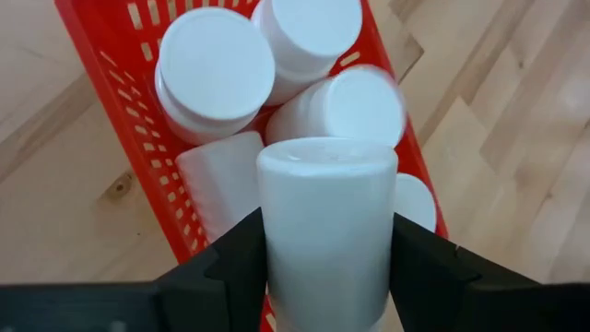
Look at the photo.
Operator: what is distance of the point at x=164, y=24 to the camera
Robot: ~12.6 cm
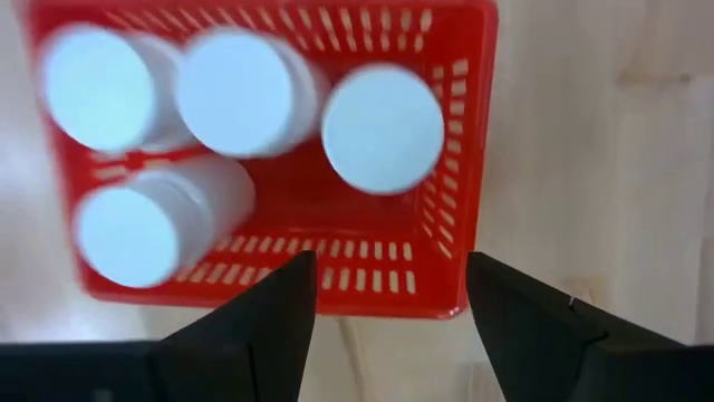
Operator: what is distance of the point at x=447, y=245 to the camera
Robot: ~15.1 cm
